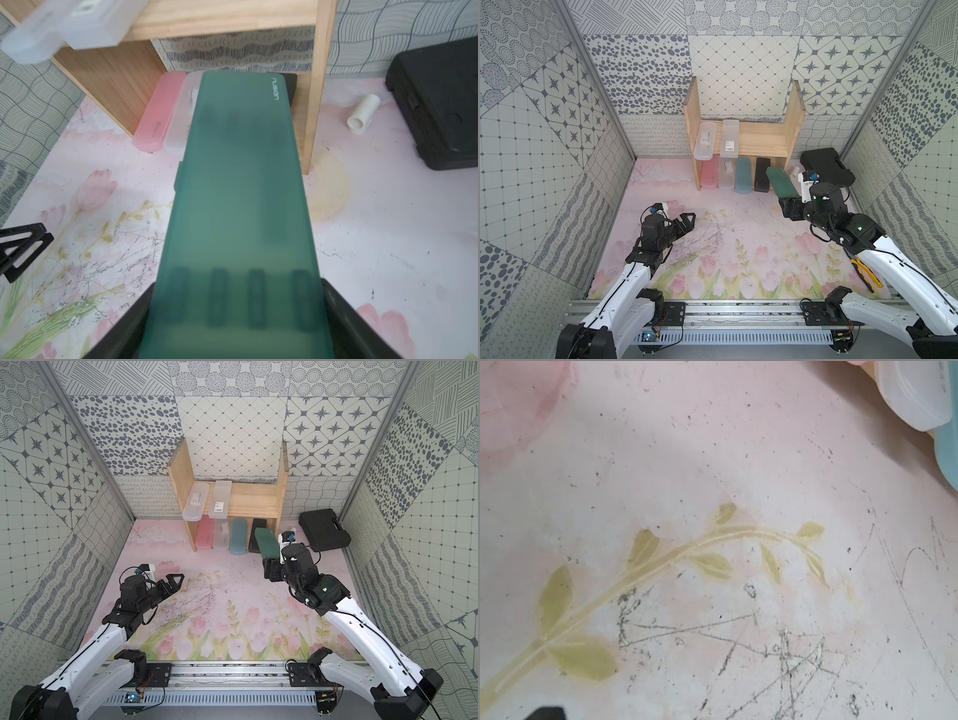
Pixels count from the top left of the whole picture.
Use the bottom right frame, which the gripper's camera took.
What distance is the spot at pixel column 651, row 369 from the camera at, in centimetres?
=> around 24.2 centimetres
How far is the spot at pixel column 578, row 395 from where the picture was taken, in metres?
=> around 0.215 metres
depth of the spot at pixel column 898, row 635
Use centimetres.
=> around 33.6 centimetres
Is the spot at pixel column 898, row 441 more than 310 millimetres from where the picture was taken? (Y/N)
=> Y
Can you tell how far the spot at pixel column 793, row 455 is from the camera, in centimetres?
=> around 30.2 centimetres
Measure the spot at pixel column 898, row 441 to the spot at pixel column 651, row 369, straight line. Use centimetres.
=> around 26.8 centimetres
